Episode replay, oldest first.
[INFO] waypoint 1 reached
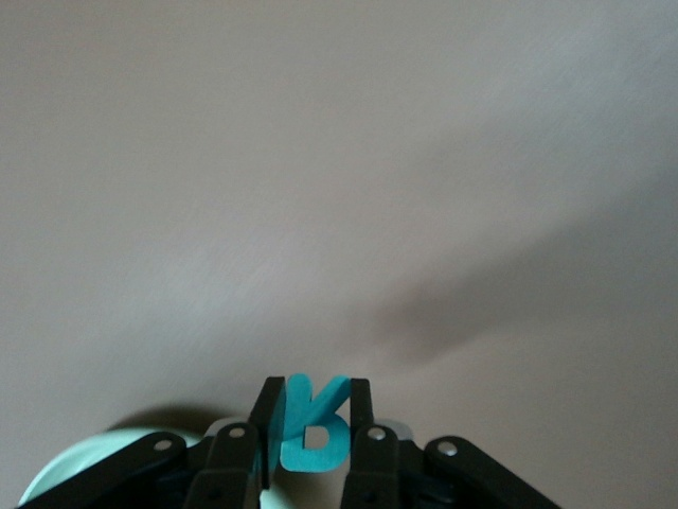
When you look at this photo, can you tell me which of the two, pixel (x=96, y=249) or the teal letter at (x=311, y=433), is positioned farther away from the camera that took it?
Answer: Pixel (x=96, y=249) is farther.
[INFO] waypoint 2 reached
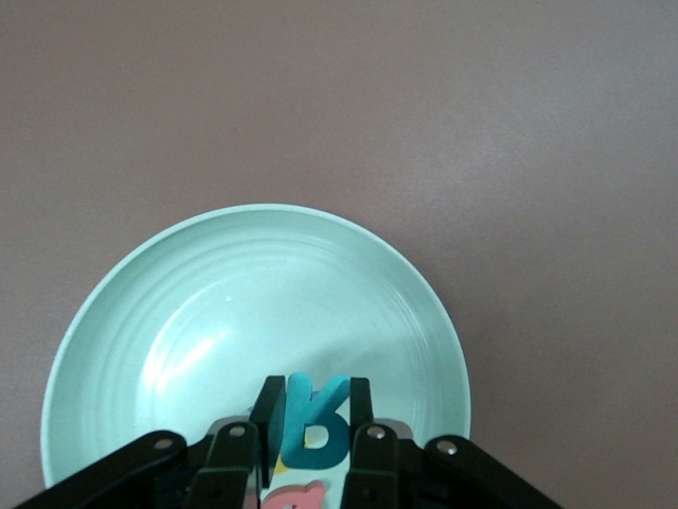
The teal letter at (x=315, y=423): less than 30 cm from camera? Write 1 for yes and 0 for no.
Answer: 1
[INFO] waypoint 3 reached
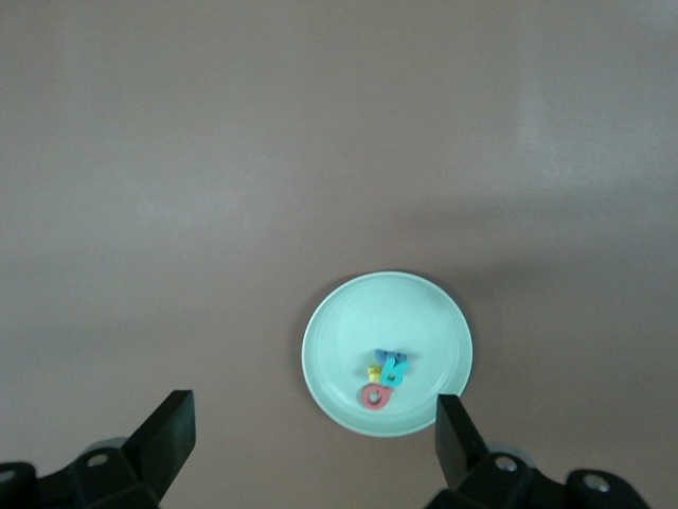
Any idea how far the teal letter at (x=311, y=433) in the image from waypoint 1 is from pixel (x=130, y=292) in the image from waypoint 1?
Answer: Approximately 15.8 cm.
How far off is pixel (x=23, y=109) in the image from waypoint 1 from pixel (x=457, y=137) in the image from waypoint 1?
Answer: The distance is about 25.9 cm.
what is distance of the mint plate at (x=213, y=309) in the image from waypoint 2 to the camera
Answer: Roughly 21.9 cm.
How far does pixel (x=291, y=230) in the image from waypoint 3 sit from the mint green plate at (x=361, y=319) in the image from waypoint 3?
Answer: I'd say 13.6 cm.
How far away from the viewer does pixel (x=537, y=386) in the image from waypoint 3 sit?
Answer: The camera is 51.3 cm from pixel (x=537, y=386) in the image from waypoint 3.
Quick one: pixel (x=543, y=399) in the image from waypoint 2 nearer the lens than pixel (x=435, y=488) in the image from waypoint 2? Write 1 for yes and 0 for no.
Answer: 0
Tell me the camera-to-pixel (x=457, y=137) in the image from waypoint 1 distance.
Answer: Its depth is about 21.2 cm.
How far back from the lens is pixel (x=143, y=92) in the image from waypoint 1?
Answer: 23.6 cm, roughly.
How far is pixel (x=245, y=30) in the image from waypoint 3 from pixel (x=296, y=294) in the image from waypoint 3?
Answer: The distance is about 30.9 cm.
